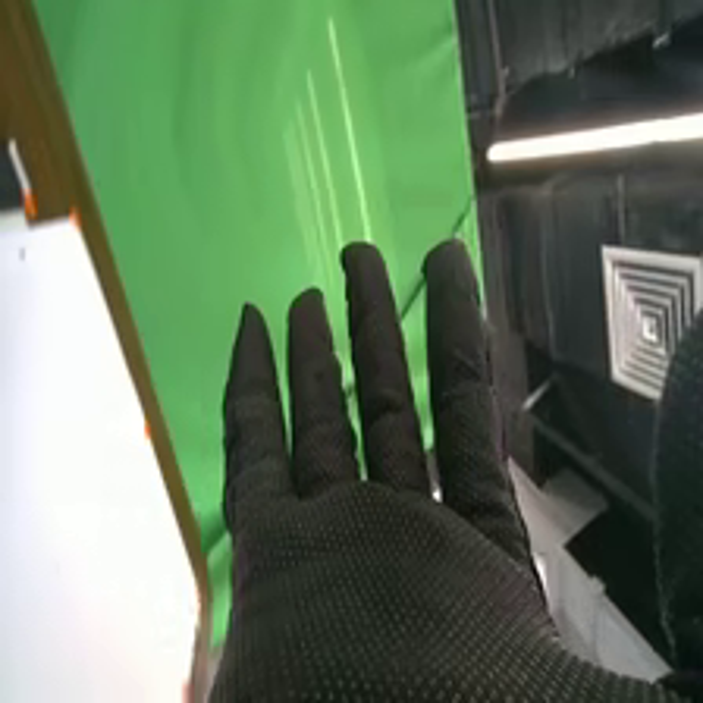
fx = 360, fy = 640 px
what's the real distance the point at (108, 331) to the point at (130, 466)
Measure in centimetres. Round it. 9
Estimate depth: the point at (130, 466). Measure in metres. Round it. 0.37
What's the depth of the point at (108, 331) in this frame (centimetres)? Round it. 39
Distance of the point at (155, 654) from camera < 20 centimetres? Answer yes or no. no
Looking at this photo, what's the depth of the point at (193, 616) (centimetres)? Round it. 42
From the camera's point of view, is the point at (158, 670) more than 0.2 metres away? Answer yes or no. yes
